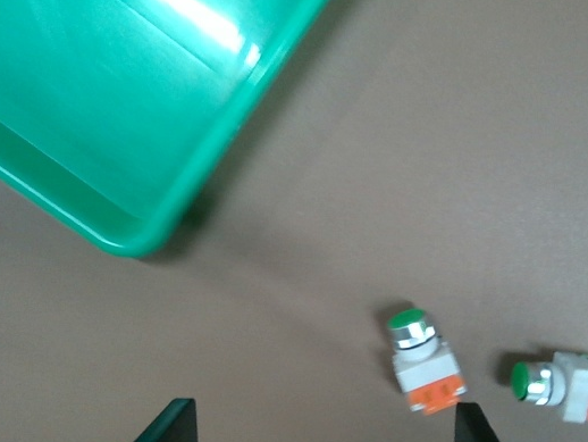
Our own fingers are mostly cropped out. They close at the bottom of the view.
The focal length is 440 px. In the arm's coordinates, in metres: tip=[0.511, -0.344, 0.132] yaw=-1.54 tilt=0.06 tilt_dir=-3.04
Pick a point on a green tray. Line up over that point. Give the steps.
Green tray: at (125, 86)
Going straight down, the gripper lands at: (338, 324)
Gap right in the picture ≈ -0.127 m
Gap up in the picture ≈ 0.156 m
Picture right, in the arm's axes = (cos(yaw), sin(yaw)) = (cos(-1.54), sin(-1.54)) = (0.031, -1.000)
Picture up, in the arm's axes = (-sin(yaw), cos(yaw)) = (1.000, 0.031)
Move = gap right × picture right + gap up × picture up = -0.127 × (0.031, -1.000) + 0.156 × (1.000, 0.031) = (0.152, 0.132) m
Goal = tip + move = (0.511, -0.344) + (0.152, 0.132) = (0.663, -0.212) m
Distance to move = √(0.152² + 0.132²) = 0.201 m
Lined up already (within 0.02 m)? 0.201 ≥ 0.02, so no
